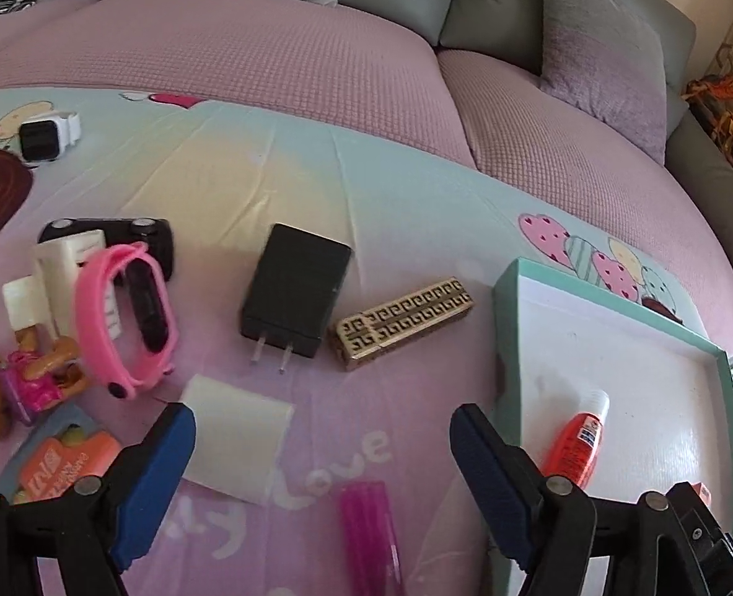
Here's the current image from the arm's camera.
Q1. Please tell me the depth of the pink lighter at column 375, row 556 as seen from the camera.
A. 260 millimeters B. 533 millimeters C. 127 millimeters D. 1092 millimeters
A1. C

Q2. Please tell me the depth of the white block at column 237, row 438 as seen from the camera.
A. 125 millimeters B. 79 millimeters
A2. A

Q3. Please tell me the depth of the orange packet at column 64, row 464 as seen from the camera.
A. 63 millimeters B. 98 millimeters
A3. B

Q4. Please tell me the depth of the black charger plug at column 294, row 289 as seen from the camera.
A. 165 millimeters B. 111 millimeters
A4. A

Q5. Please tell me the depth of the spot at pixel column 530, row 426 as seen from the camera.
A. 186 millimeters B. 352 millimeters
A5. A

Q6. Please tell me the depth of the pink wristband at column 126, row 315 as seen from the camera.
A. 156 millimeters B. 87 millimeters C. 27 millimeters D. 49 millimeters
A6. A

